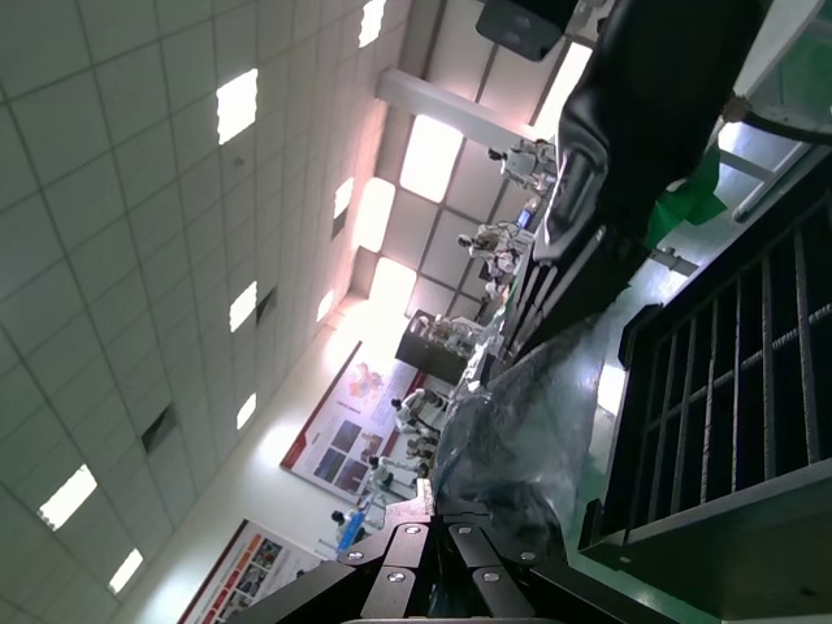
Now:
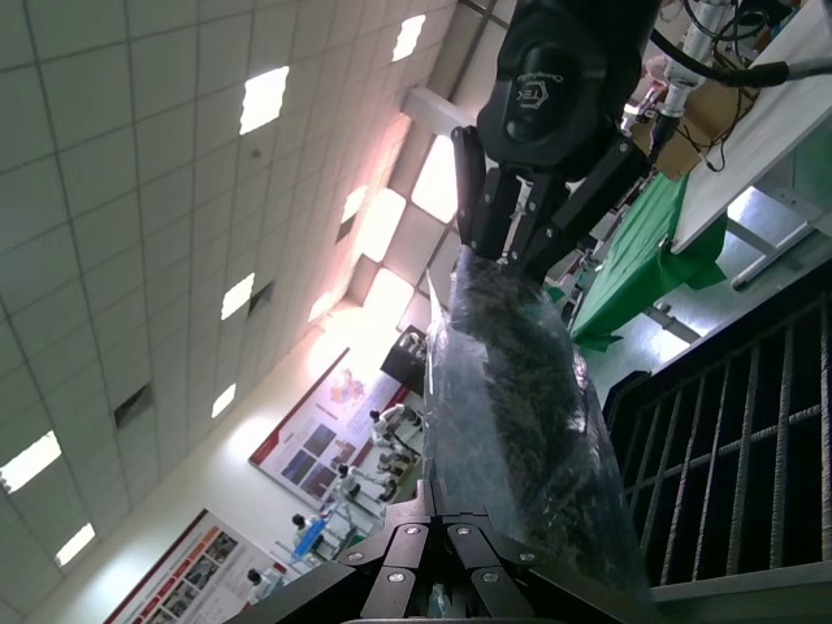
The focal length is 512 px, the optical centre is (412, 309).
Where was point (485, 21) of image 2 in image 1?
out of view
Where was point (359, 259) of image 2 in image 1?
[357, 252]
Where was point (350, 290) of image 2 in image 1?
[353, 284]
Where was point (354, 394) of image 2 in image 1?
[373, 386]
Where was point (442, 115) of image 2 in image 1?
[418, 94]
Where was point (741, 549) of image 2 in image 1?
[777, 455]
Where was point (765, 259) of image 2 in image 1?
[763, 185]
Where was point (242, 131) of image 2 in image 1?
[221, 141]
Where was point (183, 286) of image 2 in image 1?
[189, 304]
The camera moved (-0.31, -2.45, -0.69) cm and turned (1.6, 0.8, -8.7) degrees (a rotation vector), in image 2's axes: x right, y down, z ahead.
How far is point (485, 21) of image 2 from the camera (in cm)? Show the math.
Match in image 1: out of view, so can't triangulate
Depth by eye ~ 705.1 cm
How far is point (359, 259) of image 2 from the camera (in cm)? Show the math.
Match in image 1: (357, 252)
Lens distortion: small
Without the rotation = (357, 252) rotated by (-1.6, -0.8, 8.7) degrees = (358, 258)
Disparity in x = 358 - 359 = -1 px, too small to triangulate
Depth by eye ~ 975.2 cm
